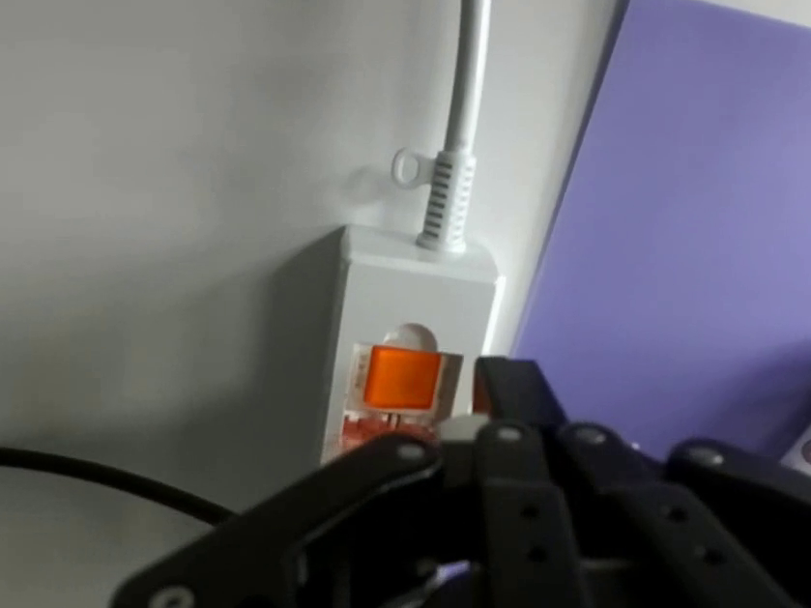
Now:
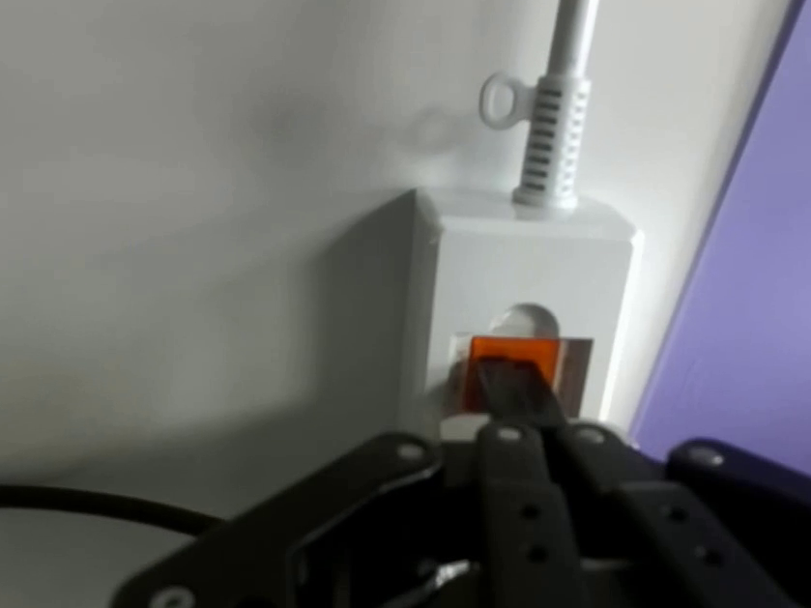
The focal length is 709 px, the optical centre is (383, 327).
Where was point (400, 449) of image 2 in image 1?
on the gripper
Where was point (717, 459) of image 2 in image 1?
on the gripper
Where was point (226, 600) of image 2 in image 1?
on the gripper
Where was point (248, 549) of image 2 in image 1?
on the gripper
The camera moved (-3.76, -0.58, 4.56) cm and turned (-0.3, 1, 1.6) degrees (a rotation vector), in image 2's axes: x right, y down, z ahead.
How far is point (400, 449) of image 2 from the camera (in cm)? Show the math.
Match in image 1: it moves with the camera, so can't triangulate
Depth by eye ≈ 12.0 cm
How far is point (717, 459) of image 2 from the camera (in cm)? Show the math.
Match in image 1: it moves with the camera, so can't triangulate
Depth by eye ≈ 11.9 cm
